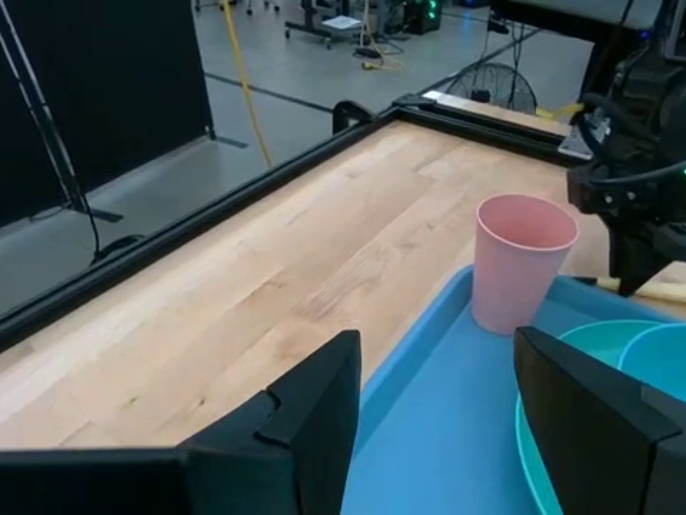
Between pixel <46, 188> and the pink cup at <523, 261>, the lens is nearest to the pink cup at <523, 261>.
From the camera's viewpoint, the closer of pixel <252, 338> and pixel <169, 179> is pixel <252, 338>.
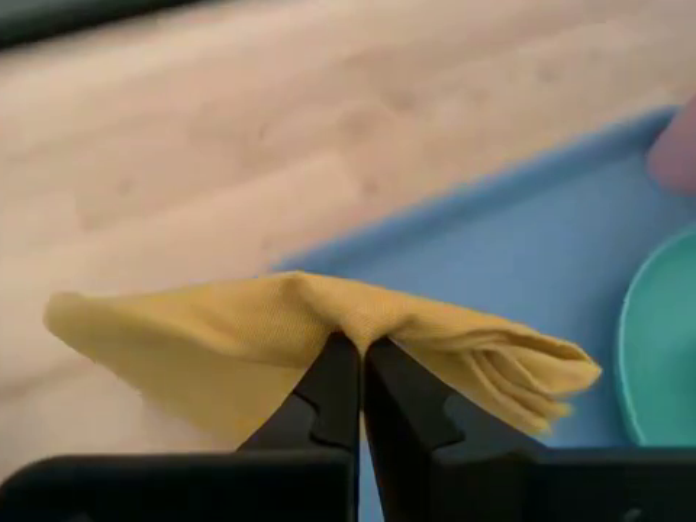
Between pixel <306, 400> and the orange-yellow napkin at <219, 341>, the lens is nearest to pixel <306, 400>.
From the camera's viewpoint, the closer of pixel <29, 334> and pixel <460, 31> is pixel <29, 334>.
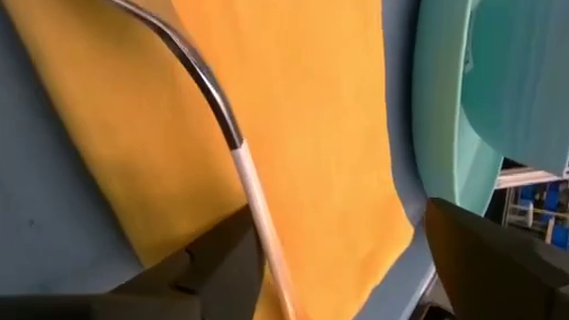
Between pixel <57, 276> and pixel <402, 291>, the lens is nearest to pixel <57, 276>.
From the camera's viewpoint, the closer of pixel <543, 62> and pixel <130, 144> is pixel <130, 144>.
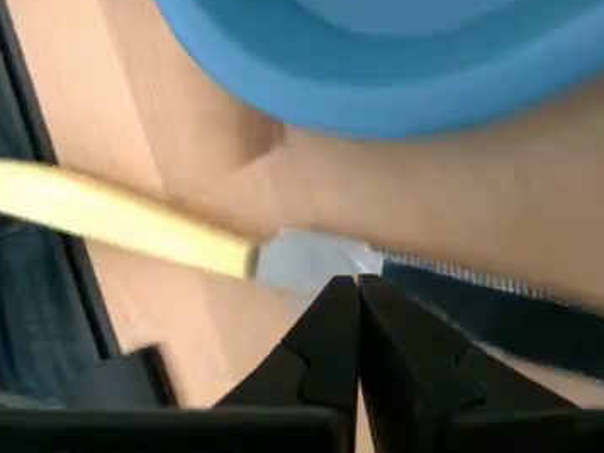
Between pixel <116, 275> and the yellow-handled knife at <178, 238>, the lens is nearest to the yellow-handled knife at <178, 238>.
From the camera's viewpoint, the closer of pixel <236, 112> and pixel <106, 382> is pixel <236, 112>.
